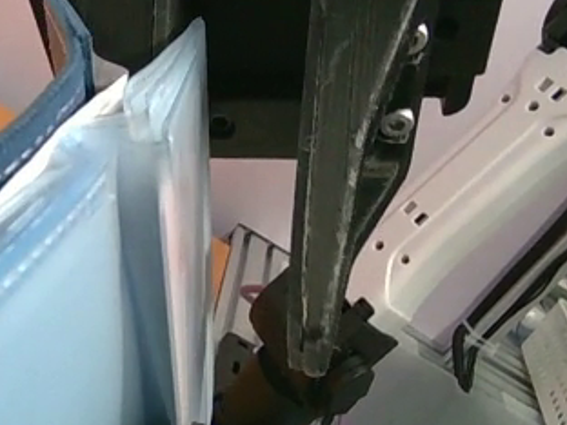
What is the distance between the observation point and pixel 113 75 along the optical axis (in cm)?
12.0

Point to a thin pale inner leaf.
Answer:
(179, 244)

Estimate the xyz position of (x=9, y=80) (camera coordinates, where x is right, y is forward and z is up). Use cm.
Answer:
(-29.1, 72.5, 14.1)

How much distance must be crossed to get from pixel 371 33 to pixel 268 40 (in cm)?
4.2

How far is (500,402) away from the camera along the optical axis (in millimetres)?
830

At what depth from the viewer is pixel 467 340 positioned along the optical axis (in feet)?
2.72

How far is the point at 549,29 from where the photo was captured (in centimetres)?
44.5

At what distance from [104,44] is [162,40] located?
11 millimetres

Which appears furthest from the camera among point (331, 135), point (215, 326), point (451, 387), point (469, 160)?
point (451, 387)

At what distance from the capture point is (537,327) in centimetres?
97.9

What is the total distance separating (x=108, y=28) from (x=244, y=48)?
4.0cm

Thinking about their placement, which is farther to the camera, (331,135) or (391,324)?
(391,324)

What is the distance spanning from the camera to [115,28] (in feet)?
0.41

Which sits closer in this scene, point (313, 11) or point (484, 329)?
point (313, 11)

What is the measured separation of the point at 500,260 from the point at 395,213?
0.39 meters

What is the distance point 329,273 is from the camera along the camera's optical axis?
0.11m

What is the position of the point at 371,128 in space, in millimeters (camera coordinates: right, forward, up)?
(14, 118, 14)

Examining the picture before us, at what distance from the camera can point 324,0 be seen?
0.400 feet
